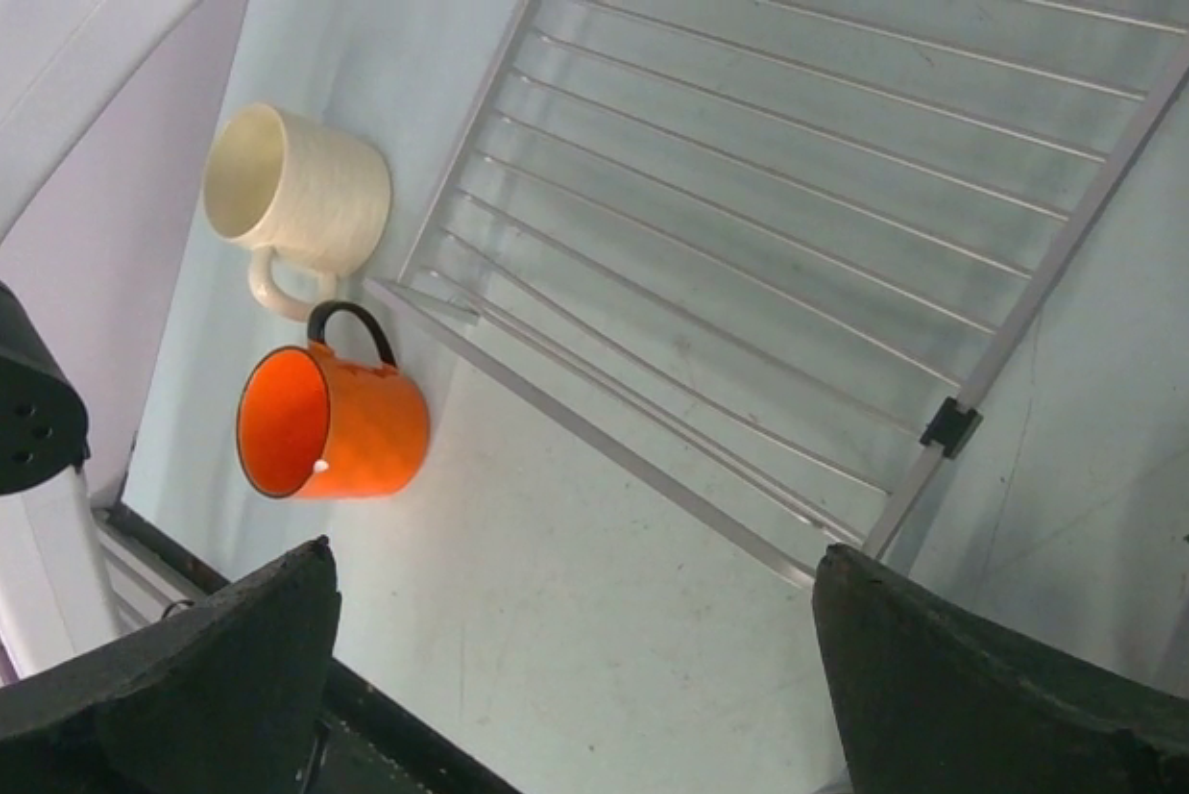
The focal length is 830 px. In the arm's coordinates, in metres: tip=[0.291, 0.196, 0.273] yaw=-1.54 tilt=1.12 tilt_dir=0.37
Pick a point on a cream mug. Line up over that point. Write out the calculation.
Cream mug: pixel (296, 177)
Where the gripper would land: (916, 559)
Offset right in the image ≈ -0.335 m
Offset up in the image ≈ 0.234 m
Image right, in the arm's axes = (cos(yaw), sin(yaw)) = (cos(-1.54), sin(-1.54)) = (0.031, -1.000)
Image up, in the arm's axes = (-sin(yaw), cos(yaw)) = (1.000, 0.031)
Move = offset right × image right + offset up × image up = -0.335 × (0.031, -1.000) + 0.234 × (1.000, 0.031) = (0.224, 0.342) m
New position = tip + move = (0.291, 0.196) + (0.224, 0.342) = (0.515, 0.538) m
Distance to move = √(0.224² + 0.342²) = 0.409 m
Lined up to begin with (within 0.02 m)? 0.409 ≥ 0.02, so no
